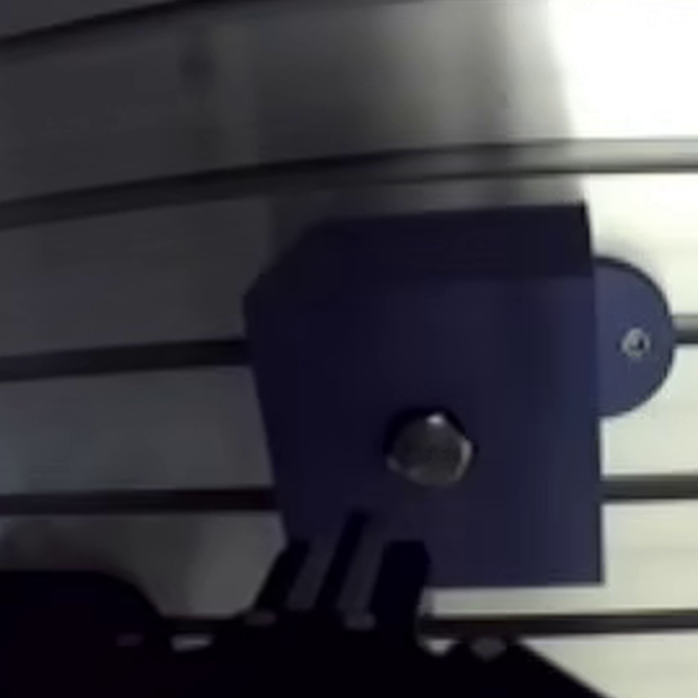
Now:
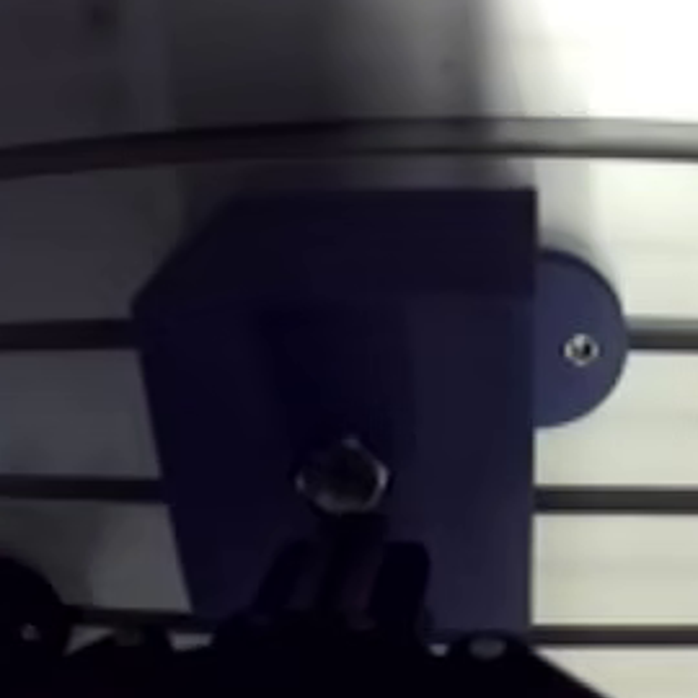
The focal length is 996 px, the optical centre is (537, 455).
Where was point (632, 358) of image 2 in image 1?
[679, 352]
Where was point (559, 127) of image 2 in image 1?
[605, 148]
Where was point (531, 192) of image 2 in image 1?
[583, 206]
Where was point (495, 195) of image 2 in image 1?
[552, 210]
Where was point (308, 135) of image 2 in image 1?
[383, 166]
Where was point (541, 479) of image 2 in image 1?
[607, 468]
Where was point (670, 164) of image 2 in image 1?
out of view
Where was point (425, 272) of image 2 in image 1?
[497, 266]
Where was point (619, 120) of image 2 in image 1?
[655, 139]
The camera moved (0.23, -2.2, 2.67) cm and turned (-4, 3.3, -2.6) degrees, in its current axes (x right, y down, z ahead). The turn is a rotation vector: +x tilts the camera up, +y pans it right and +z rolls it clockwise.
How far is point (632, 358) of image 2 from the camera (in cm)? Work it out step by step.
Match in image 1: (679, 352)
Lens distortion: small
With the camera's turn undone = (679, 352) rotated by (4, -3.3, 2.6) degrees = (628, 287)
Shift in y = 287 − 358 = -71 px
Pixels from centre = 287 − 455 = -168 px
Depth = (focal length × move down − pixels from centre × move ahead) / shift = (996 × (-2.2) − (-168) × 2.67) / (-71) = (-2191.2 − (-448.56)) / (-71) = -1742.64 / (-71) = 24.5 cm
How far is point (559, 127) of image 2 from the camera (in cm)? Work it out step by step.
Match in image 1: (605, 148)
Lens distortion: too large to triangulate
Depth by eye ≈ 22.6 cm
